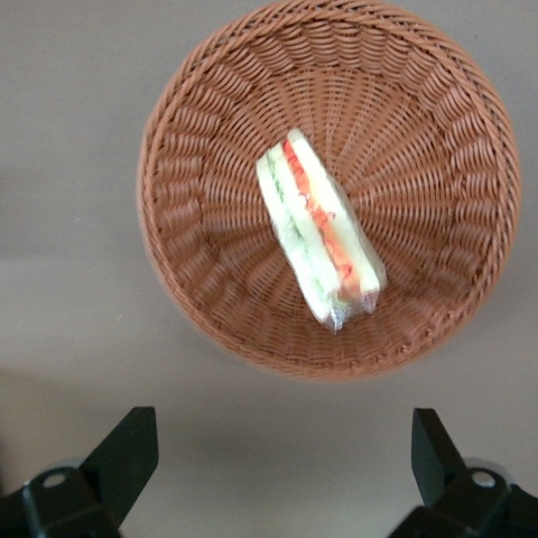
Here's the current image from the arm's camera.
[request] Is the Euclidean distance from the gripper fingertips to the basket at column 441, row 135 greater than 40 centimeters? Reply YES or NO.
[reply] NO
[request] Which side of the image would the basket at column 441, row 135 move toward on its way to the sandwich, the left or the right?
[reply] left
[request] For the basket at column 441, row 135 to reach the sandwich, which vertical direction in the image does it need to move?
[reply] down
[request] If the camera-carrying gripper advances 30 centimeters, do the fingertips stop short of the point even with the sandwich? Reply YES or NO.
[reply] NO
